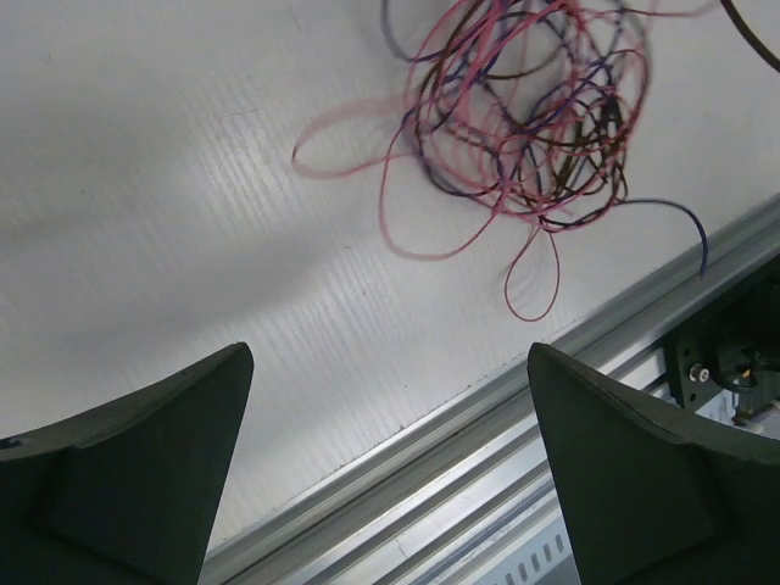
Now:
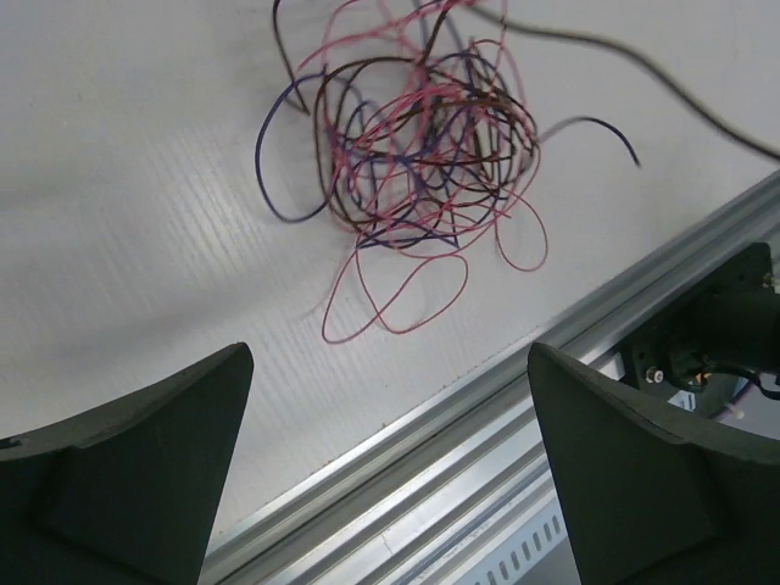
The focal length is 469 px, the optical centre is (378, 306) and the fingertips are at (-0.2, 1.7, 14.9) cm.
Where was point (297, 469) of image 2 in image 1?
[307, 474]
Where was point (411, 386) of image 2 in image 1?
[432, 387]
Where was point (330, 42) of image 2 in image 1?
out of view
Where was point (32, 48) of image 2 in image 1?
out of view
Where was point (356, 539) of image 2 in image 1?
[369, 543]
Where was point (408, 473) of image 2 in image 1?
[427, 475]
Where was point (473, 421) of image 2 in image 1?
[499, 419]
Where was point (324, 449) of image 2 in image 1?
[336, 452]
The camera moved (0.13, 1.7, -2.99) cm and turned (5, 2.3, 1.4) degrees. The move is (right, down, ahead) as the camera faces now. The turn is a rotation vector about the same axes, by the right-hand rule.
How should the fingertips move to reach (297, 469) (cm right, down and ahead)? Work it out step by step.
Match in image 1: (307, 474)
Lens distortion: small
Without the rotation = (307, 474) rotated by (-5, -2.3, -1.4) degrees = (289, 525)
Shift in y = 525 - 469 = 56 px
Pixels from centre = 525 - 306 = 219 px
Depth = (focal length · move down - pixels from centre · move ahead) / shift = (469 · 1.7 - 219 · (-2.99)) / 56 = (797.3 - (-654.81)) / 56 = 1452.11 / 56 = 25.9 cm
Right of the camera = (x - centre x) · depth / focal length = (297 - 378) · 25.9 / 469 = -4.5 cm
Down from the camera = (y - centre y) · depth / focal length = (469 - 306) · 25.9 / 469 = 9.0 cm
From the fingertips = (right, down, depth) - fingertips = (-4.5, 9.0, 25.9) - (-0.2, 1.7, 14.9) = (-4.3, 7.3, 11.0) cm
Between the fingers? no
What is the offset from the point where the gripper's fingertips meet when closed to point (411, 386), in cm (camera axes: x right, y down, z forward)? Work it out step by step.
Match in image 1: (432, 387)
Lens distortion: small
Without the rotation = (432, 387) rotated by (-5, -2.3, -1.4) degrees = (416, 428)
Shift in y = 428 - 386 = 42 px
Pixels from centre = 428 - 306 = 122 px
Depth = (focal length · move down - pixels from centre · move ahead) / shift = (469 · 1.7 - 122 · (-2.99)) / 42 = (797.3 - (-364.78)) / 42 = 1162.08 / 42 = 27.7 cm
Right of the camera = (x - centre x) · depth / focal length = (411 - 378) · 27.7 / 469 = 1.9 cm
Down from the camera = (y - centre y) · depth / focal length = (386 - 306) · 27.7 / 469 = 4.7 cm
From the fingertips = (right, down, depth) - fingertips = (1.9, 4.7, 27.7) - (-0.2, 1.7, 14.9) = (2.1, 3.0, 12.8) cm
Between the fingers? no
